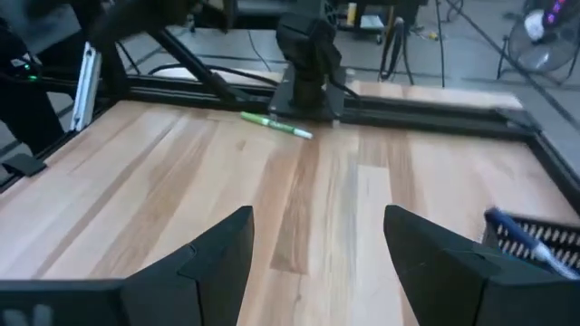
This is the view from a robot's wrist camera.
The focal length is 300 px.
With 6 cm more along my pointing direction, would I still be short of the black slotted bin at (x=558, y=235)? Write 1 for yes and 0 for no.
1
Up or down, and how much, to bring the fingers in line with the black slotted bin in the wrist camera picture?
Aligning the fingers with the black slotted bin, as seen in the wrist camera, takes a vertical move of 11.1 cm down.
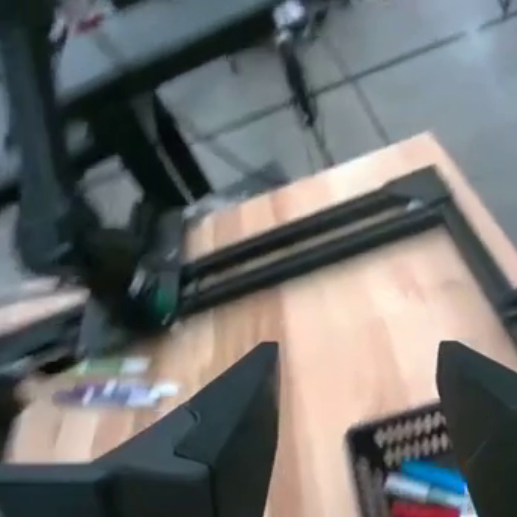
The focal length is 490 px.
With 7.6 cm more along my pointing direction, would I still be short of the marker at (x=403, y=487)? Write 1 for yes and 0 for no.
1
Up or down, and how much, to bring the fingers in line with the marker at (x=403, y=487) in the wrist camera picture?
Aligning the fingers with the marker at (x=403, y=487), as seen in the wrist camera, takes a vertical move of 20.4 cm down.
